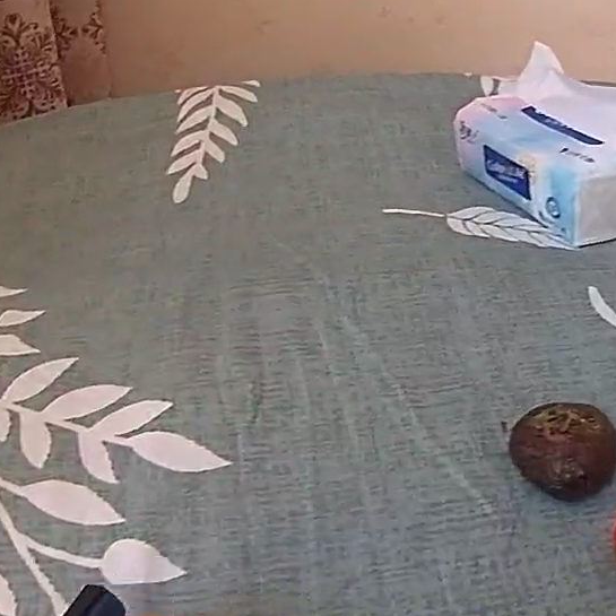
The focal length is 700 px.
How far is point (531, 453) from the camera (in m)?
0.235
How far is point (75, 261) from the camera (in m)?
0.362
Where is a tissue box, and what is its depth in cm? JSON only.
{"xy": [526, 155], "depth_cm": 37.3}
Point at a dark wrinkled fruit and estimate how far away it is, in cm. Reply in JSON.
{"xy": [563, 445], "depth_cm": 23.0}
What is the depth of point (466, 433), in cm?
26.3
